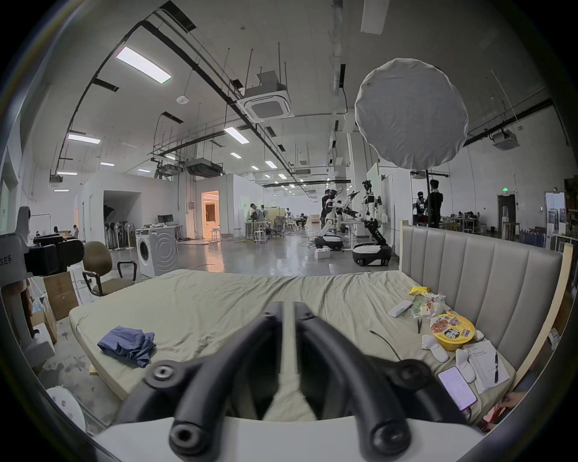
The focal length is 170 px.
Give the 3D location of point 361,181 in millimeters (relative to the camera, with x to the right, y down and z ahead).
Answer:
(2596, -1783, 5613)

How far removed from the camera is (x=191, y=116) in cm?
497.7

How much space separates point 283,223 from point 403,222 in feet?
19.664

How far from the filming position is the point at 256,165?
8.011 meters

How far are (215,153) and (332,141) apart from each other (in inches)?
214.34

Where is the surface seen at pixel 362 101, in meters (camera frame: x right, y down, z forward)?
(0.503, -0.892, 0.885)

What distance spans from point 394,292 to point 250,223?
6.413 metres

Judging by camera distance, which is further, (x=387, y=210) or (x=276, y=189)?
(x=276, y=189)

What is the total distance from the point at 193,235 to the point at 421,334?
855.9cm

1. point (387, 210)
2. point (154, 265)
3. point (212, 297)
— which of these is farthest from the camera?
point (387, 210)

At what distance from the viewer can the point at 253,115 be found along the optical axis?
126.04 inches

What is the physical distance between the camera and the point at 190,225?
720.5 centimetres

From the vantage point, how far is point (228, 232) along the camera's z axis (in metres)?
7.174

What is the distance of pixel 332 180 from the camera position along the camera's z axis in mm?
7504

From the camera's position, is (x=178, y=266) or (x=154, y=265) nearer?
(x=154, y=265)

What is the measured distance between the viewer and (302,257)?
12.533ft

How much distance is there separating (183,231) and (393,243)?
812.9cm

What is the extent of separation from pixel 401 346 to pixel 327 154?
8.663m

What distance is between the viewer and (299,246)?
5068mm

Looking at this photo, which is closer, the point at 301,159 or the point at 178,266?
the point at 178,266

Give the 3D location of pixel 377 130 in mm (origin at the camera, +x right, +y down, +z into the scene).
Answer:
(641, -727, 994)

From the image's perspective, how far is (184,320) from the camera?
1.997 feet

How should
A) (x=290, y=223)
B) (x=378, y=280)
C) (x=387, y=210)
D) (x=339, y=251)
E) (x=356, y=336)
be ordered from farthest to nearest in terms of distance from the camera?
1. (x=290, y=223)
2. (x=339, y=251)
3. (x=387, y=210)
4. (x=378, y=280)
5. (x=356, y=336)
